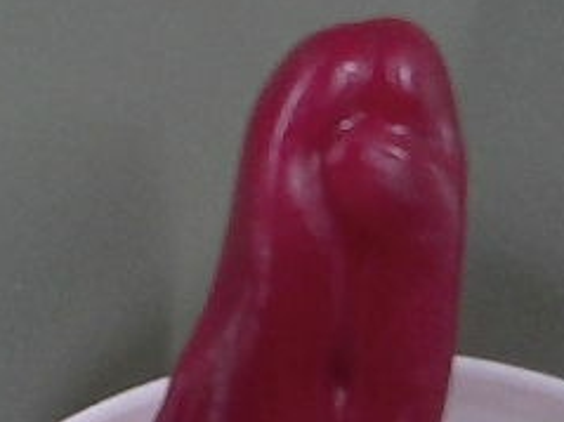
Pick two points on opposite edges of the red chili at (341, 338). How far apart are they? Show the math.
Physical span ≈ 3.6 cm
Edges: (207, 301), (448, 368)
Apparent span = sqrt((448 - 207)^2 + (368 - 301)^2) = 250 px
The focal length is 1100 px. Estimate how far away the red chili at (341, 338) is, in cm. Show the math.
Depth = focal length * physical span / apparent span = 1100 * 3.6 / 250 = 15.8 cm
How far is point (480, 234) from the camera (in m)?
0.195
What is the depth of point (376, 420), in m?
0.150
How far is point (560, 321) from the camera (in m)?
0.195
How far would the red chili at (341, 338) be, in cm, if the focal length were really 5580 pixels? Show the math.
Depth = focal length * physical span / apparent span = 5580 * 3.6 / 250 = 80.4 cm
